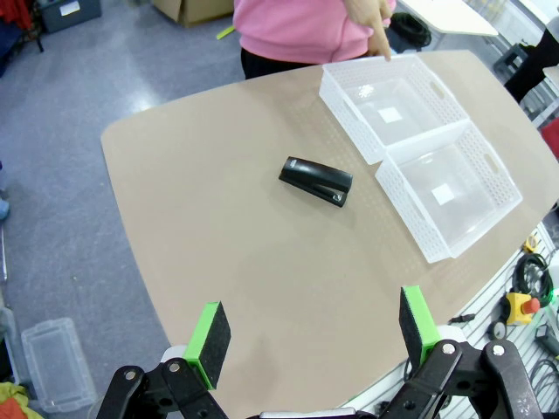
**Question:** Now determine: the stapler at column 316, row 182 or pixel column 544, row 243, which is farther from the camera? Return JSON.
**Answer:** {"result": "pixel column 544, row 243"}

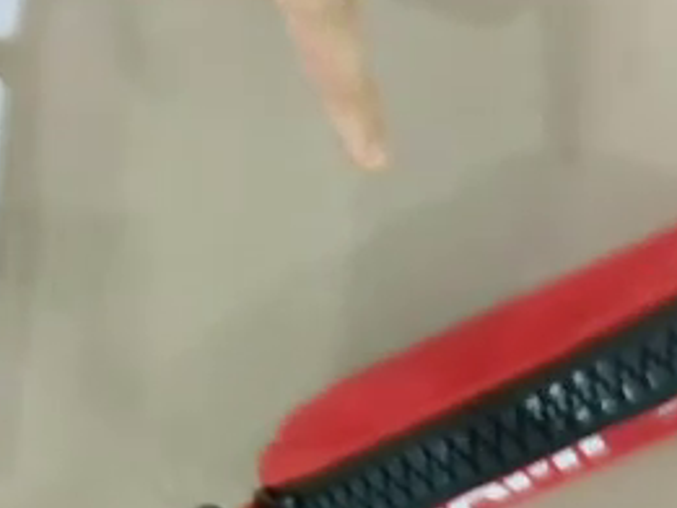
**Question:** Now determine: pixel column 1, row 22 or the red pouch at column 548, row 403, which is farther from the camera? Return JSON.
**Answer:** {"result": "pixel column 1, row 22"}

